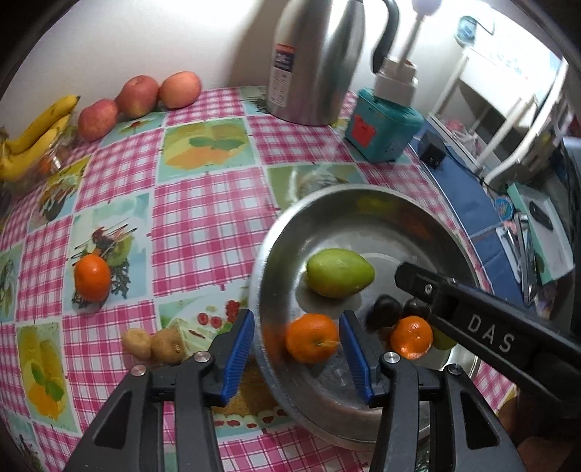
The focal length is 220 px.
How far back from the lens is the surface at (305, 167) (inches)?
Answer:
Approx. 9.5 in
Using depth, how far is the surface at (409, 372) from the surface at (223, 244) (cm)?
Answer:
Approx. 16.7 cm
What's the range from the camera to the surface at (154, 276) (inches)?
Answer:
Approx. 6.4 in
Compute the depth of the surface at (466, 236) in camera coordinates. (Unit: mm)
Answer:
Approx. 252 mm
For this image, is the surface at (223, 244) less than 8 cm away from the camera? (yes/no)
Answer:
No
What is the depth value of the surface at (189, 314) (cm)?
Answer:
Approx. 15.6 cm
